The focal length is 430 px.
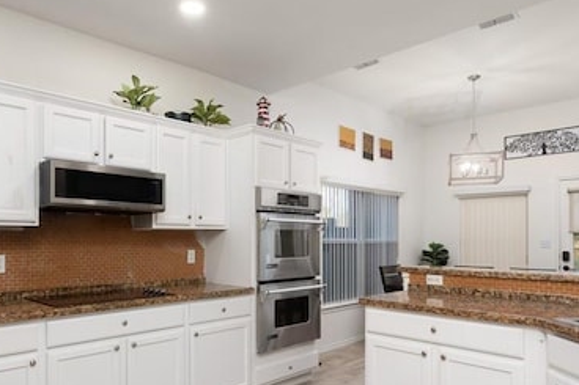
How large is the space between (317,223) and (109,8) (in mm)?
2365

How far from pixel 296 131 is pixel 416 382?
3.15 metres

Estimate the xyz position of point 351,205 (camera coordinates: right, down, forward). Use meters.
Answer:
(0.78, 0.19, 5.71)

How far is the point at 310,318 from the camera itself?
387 centimetres

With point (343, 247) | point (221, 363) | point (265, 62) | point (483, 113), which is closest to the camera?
point (221, 363)

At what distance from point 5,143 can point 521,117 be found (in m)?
6.20

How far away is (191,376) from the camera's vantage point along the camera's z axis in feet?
9.48

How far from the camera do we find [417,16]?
3.21 meters

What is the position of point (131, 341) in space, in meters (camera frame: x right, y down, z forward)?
(-1.00, 0.94, 2.58)

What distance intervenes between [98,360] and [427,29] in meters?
3.20

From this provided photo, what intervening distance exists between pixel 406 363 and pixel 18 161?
8.59 ft

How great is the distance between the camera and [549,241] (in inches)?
231

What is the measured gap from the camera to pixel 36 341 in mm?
2174

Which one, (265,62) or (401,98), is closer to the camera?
(265,62)

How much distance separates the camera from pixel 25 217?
2510mm

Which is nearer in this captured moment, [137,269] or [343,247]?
[137,269]

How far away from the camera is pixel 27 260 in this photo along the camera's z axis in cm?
274

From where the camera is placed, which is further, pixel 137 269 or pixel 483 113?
pixel 483 113

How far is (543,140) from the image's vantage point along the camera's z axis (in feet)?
20.0

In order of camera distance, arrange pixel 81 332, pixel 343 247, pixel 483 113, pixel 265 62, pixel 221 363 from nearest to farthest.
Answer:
1. pixel 81 332
2. pixel 221 363
3. pixel 265 62
4. pixel 343 247
5. pixel 483 113

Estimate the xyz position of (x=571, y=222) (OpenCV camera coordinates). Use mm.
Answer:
(3581, 415, 5836)

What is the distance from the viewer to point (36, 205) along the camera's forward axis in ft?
8.41

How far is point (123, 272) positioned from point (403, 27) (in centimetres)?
279
